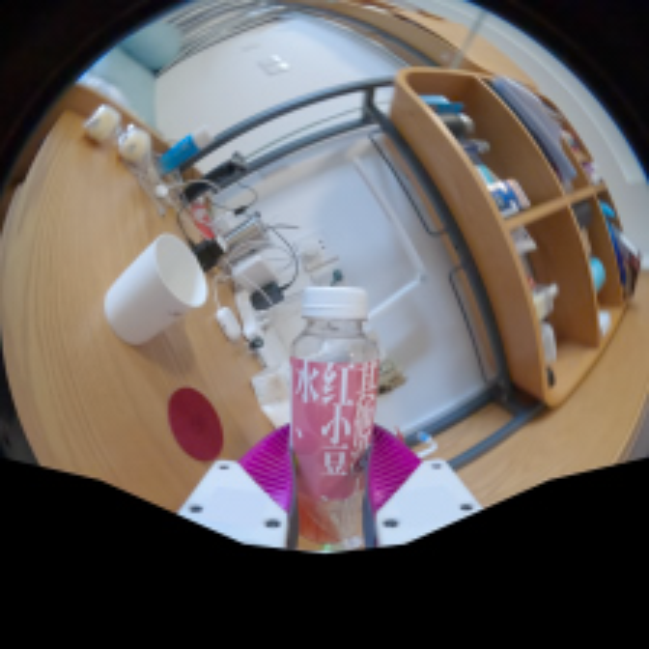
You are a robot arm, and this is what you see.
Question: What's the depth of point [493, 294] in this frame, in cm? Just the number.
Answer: 45.7

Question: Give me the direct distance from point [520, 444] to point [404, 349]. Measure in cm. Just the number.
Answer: 38.9

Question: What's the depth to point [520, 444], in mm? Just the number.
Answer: 372

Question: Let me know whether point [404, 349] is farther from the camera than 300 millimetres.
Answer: yep

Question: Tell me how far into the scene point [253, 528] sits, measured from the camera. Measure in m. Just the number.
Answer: 0.057

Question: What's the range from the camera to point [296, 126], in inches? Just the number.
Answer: 22.3

